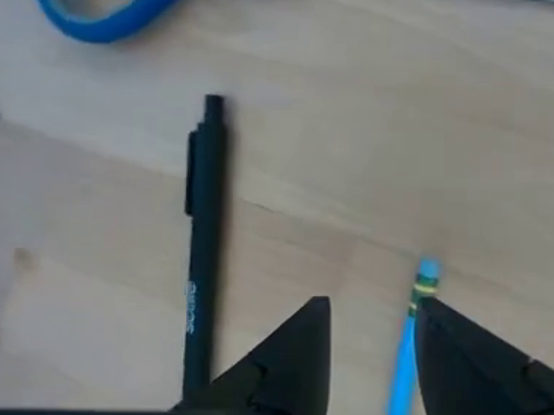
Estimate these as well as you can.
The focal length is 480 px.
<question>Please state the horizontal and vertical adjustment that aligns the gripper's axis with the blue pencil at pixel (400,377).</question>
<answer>Right by 0.014 m, down by 0.049 m</answer>
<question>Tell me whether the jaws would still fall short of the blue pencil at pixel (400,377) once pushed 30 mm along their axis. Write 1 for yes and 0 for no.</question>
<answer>1</answer>
